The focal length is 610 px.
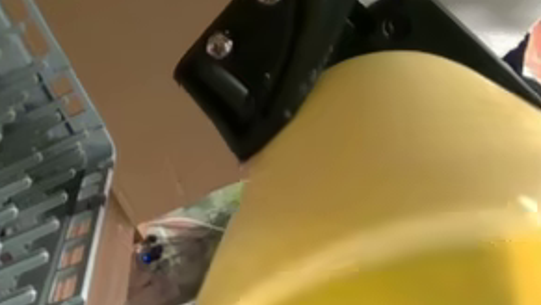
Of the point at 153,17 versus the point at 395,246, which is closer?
the point at 395,246

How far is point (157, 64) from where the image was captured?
37.02 inches

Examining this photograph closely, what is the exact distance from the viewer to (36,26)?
71.0 centimetres

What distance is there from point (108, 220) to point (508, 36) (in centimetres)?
85.2

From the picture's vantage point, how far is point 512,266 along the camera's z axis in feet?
0.397

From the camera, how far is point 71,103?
754mm

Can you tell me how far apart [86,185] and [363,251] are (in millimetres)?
681

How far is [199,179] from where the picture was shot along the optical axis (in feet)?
3.421

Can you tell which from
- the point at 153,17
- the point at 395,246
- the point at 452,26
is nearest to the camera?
the point at 395,246

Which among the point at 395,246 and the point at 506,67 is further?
the point at 506,67

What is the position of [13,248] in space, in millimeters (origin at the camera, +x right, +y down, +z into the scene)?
(-242, 91, 544)

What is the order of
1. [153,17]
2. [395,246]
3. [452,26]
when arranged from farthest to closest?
[153,17], [452,26], [395,246]

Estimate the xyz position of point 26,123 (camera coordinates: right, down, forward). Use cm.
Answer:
(-27.9, -3.3, 65.9)

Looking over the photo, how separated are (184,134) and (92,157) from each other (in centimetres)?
25.9

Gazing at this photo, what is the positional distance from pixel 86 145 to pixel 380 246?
0.737m

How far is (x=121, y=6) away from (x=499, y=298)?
0.857 meters

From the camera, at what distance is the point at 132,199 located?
3.445 ft

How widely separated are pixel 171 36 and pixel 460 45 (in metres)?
0.786

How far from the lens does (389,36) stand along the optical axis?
183mm

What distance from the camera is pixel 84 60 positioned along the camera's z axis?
92.5 cm

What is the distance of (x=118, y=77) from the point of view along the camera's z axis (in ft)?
3.094

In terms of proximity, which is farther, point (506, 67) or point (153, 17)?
point (153, 17)

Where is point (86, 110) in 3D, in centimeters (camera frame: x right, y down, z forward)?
(-24.1, -5.5, 76.3)
